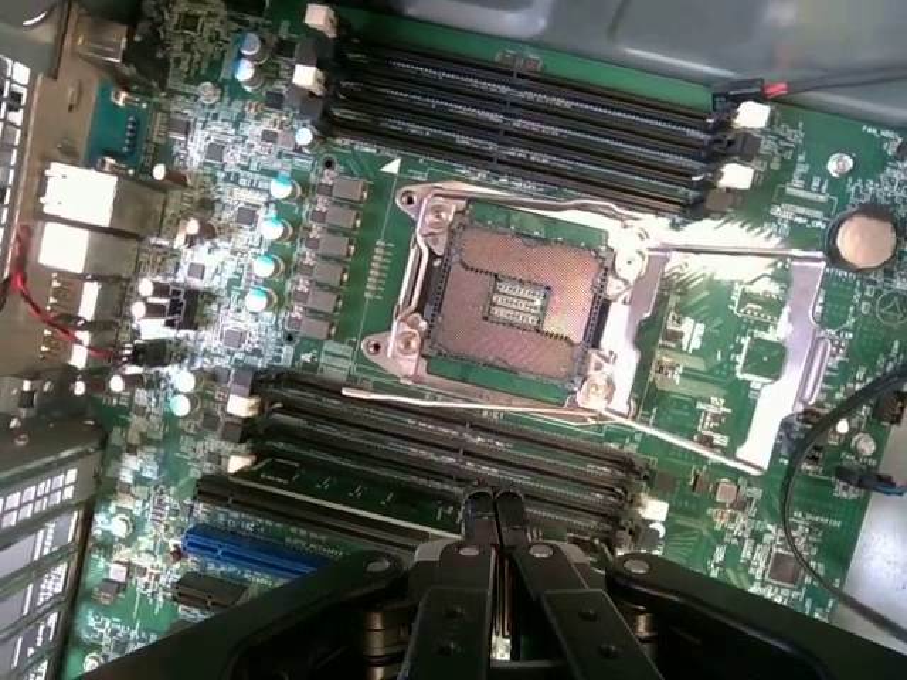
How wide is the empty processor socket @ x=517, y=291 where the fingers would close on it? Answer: 2.4 in
